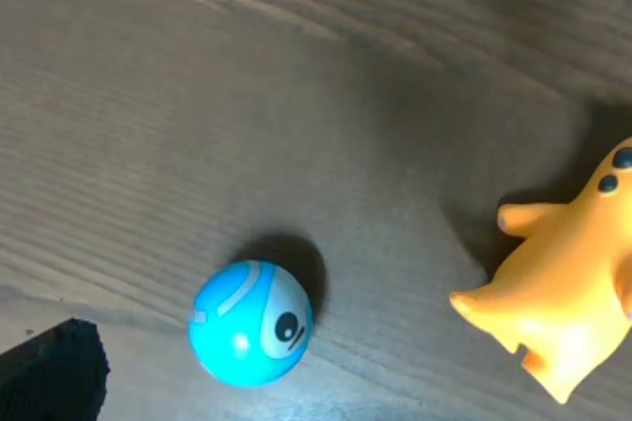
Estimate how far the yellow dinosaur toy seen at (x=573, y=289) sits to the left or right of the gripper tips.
Right 91 mm.
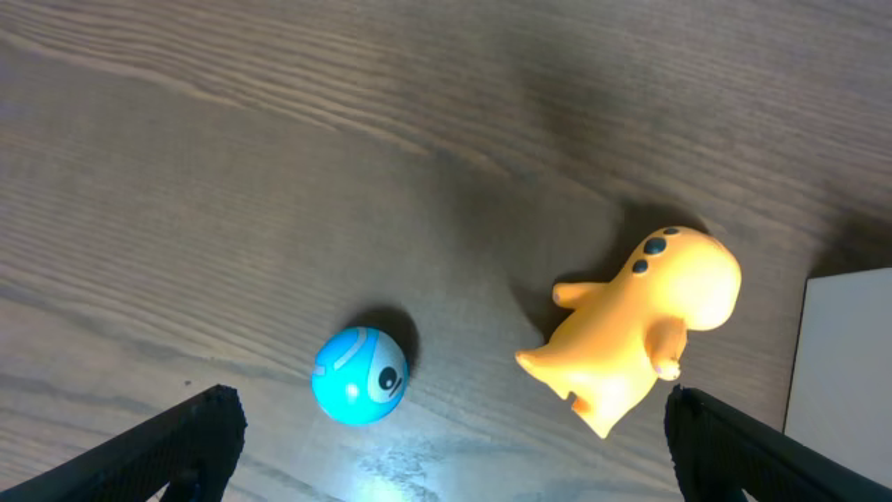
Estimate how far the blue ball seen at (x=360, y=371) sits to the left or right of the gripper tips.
Left 51 mm.
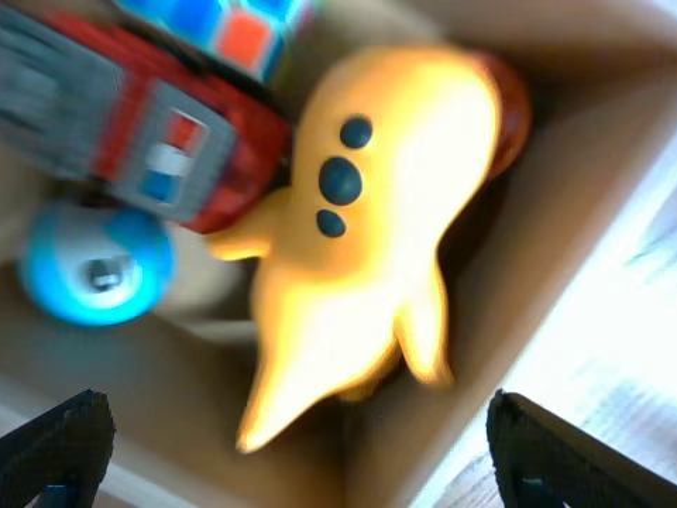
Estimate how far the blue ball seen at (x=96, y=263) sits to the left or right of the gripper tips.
Left 74 mm.
